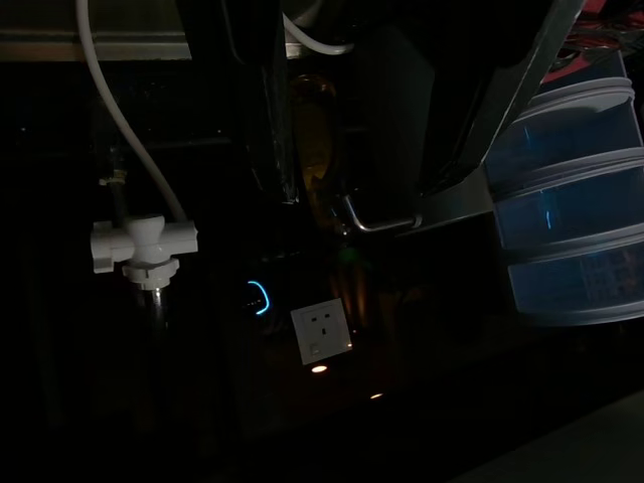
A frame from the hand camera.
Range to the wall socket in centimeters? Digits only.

59.2

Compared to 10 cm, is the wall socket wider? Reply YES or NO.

NO

